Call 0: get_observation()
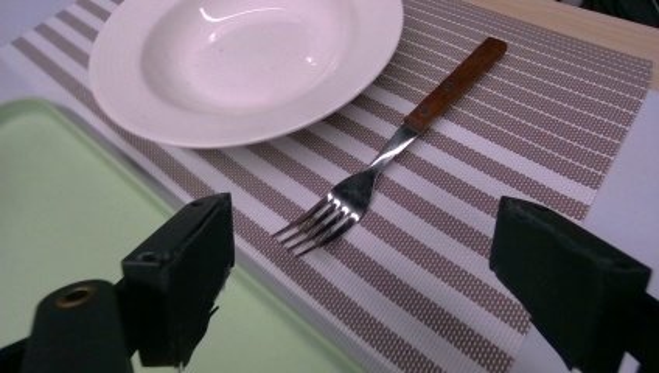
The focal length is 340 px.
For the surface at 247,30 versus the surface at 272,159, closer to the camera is the surface at 272,159.
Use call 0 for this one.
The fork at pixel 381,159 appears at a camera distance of 0.202 meters.
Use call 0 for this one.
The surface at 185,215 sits 0.081 meters from the camera.
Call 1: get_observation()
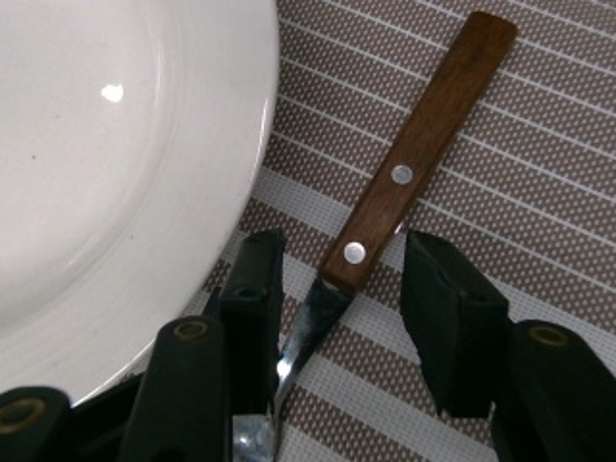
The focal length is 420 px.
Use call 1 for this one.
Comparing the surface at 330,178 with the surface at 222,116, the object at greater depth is the surface at 330,178.
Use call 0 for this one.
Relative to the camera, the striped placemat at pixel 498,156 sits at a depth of 0.199 meters.
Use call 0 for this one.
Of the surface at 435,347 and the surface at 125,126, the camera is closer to the surface at 435,347.
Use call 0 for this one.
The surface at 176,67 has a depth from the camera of 0.250 meters.
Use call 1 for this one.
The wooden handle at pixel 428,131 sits 0.129 meters from the camera.
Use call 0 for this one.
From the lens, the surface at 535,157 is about 0.196 meters away.
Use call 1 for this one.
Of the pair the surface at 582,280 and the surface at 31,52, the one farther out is the surface at 31,52.
